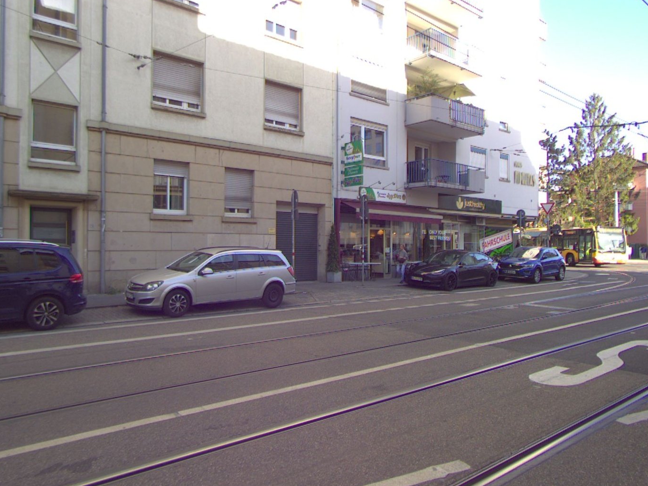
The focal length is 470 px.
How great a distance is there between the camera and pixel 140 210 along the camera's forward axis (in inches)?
538

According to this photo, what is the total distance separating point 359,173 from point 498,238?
15590 mm

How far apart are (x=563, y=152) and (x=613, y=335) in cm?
6188

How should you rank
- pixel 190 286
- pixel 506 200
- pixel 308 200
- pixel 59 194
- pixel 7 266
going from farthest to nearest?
pixel 506 200
pixel 308 200
pixel 59 194
pixel 190 286
pixel 7 266

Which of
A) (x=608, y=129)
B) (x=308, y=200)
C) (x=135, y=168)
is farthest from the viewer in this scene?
(x=608, y=129)

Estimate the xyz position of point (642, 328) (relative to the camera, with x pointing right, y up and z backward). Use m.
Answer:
(5.63, -1.45, -8.77)

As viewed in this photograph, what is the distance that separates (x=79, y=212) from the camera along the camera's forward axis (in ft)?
41.2

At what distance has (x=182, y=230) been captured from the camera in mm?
14598

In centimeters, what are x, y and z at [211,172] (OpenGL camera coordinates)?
(-374, 225, -1525)

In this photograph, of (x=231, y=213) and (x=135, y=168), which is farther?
(x=231, y=213)

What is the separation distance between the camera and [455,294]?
14.3 m

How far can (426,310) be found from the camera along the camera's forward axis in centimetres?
1046

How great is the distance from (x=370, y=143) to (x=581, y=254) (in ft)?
70.0

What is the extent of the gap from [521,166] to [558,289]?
15480 millimetres

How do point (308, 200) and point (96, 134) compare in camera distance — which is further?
point (308, 200)

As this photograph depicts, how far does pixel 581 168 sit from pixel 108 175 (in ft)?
217

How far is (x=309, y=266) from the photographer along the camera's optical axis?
733 inches

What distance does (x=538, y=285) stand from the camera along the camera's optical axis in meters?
17.9

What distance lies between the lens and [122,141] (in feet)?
43.6

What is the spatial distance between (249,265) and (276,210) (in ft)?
19.6

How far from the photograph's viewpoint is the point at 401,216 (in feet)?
67.2

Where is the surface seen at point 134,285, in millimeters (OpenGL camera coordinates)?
(-4289, -917, -10266)

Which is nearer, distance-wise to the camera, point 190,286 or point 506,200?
point 190,286
